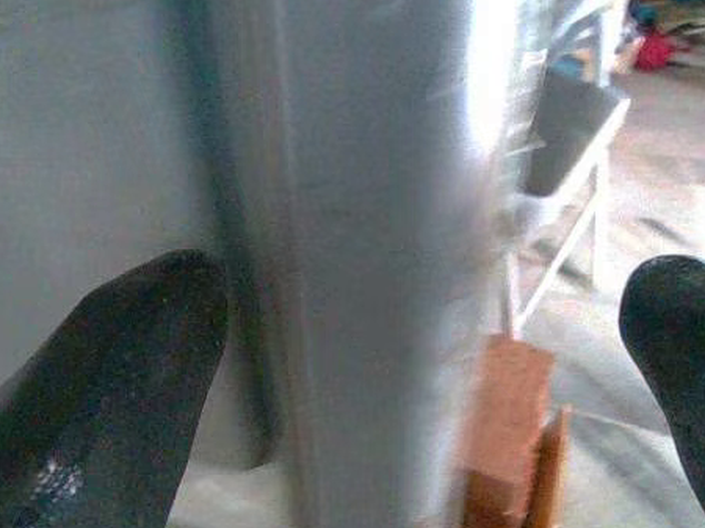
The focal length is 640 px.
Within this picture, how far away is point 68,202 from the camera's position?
9.7cm

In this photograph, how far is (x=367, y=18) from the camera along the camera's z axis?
0.071 meters

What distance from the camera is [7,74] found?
3.33 inches

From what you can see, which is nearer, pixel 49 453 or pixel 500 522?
pixel 49 453

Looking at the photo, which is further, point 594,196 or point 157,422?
point 594,196

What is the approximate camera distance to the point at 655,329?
0.090m

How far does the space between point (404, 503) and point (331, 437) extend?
27 mm

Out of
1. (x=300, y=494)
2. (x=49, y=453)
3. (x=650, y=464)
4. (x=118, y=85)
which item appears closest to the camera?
(x=49, y=453)

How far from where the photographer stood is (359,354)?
105 mm

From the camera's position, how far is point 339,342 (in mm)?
104

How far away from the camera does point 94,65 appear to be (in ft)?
0.271

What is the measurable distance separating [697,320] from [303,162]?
0.054 m

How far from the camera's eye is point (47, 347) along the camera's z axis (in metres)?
0.072

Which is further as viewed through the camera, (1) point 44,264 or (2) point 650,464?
(2) point 650,464

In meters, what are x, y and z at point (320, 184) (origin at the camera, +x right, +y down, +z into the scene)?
(-0.004, -0.011, 0.085)

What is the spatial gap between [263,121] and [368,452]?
0.070m

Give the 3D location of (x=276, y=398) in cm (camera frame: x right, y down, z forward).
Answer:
(-1.4, 2.5, 12.1)

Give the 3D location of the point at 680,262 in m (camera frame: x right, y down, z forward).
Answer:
(0.047, 0.000, 0.088)

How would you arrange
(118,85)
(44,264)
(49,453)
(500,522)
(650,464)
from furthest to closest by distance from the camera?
(650,464)
(500,522)
(44,264)
(118,85)
(49,453)

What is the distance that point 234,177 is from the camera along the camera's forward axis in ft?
0.293

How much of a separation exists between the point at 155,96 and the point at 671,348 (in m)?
0.077
